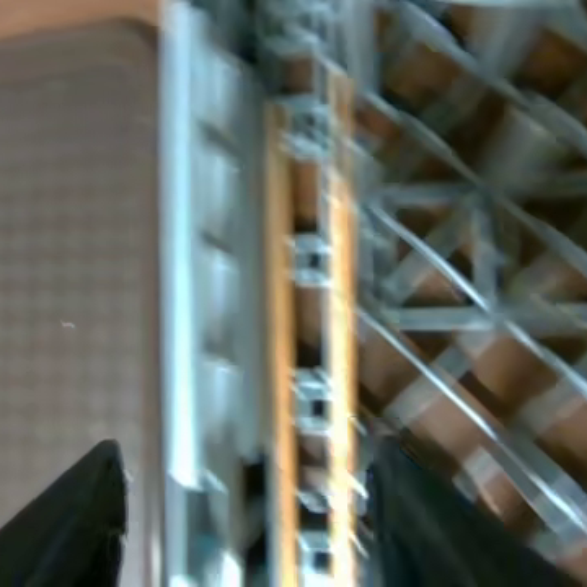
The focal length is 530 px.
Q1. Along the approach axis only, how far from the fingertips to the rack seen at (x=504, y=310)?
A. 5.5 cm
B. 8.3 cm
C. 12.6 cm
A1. C. 12.6 cm

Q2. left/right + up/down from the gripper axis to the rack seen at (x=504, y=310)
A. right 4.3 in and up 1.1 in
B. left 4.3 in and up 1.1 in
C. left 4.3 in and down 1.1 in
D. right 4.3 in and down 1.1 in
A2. D. right 4.3 in and down 1.1 in

